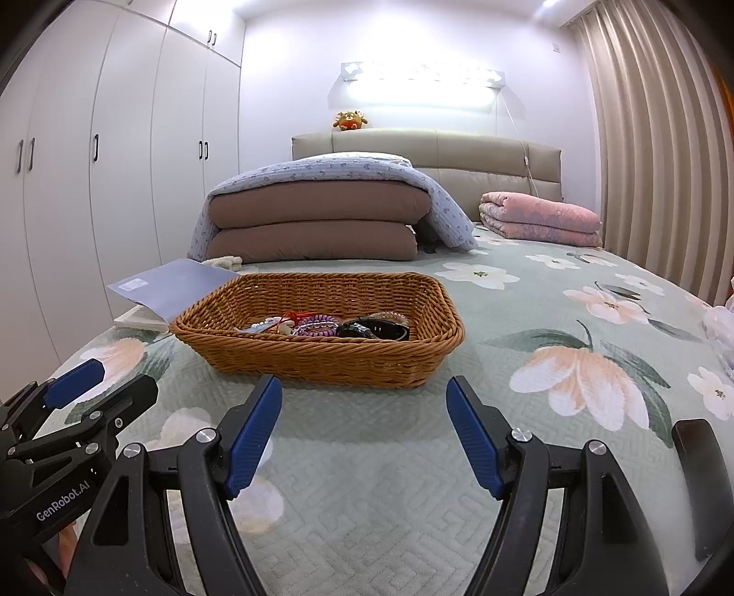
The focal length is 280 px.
Find the difference in distance from the camera, the spot at pixel (511, 226) versus the spot at pixel (189, 292).
Answer: about 0.716 meters
Report the depth value at the spot at pixel (305, 242).
Answer: about 0.724 meters
Am I right that the spot at pixel (344, 108) is closer to the camera than the spot at pixel (444, 476), or not?
Answer: no
does the spot at pixel (297, 483) sit further than 0.073 meters away from the lens
Answer: yes
Where along the depth axis is the spot at pixel (464, 300), counting from the camera?
Answer: about 0.458 meters
What is the direct line distance between the spot at pixel (511, 226) and the spot at pixel (444, 476)?
Answer: about 1.277 meters
The spot at pixel (297, 483) from the spot at pixel (344, 108), distance?
Answer: about 2.149 meters
